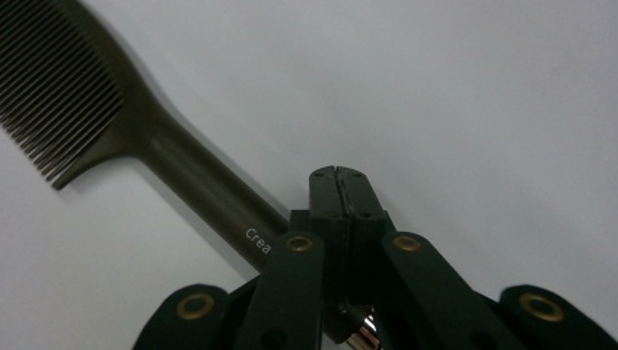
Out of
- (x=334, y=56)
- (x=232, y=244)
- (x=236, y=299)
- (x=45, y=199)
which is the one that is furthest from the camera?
(x=334, y=56)

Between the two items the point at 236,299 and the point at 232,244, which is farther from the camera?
the point at 232,244

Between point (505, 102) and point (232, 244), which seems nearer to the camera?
point (232, 244)

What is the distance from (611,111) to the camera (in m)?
0.14

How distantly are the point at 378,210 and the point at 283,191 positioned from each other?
5.0 cm

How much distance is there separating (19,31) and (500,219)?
0.599 feet

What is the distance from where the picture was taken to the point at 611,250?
0.420 feet

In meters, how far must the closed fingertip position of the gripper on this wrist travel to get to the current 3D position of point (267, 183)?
0.03

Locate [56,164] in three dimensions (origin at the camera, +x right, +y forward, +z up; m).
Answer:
(-0.087, 0.109, 0.004)

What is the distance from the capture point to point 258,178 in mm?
121

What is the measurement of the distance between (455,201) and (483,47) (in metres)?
0.08

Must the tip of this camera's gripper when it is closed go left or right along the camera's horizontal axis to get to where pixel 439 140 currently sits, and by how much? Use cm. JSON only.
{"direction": "right", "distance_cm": 4.6}

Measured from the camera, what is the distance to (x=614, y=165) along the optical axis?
0.14m

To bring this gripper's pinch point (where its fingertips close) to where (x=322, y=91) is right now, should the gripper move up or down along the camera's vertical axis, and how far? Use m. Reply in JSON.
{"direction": "up", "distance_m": 0.041}

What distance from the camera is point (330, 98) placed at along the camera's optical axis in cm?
13.2

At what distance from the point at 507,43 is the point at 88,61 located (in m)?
0.17

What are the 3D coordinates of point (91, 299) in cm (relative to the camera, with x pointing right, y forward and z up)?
(-7.3, 10.5, -4.2)

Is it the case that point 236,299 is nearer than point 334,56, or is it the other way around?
point 236,299

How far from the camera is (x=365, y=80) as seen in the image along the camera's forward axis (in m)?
0.14

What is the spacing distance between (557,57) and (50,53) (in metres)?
0.20

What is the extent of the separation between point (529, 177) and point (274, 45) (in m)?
0.12

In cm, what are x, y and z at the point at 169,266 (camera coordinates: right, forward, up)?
(-4.8, 11.0, -3.2)

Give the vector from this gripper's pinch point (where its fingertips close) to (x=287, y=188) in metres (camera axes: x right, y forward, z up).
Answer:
(-0.017, 0.009, 0.001)

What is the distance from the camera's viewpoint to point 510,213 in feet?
0.42

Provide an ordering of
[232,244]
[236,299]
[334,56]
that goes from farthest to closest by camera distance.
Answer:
[334,56] > [232,244] > [236,299]

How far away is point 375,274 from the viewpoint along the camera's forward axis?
77 millimetres

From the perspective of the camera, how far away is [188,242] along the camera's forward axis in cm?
11.3
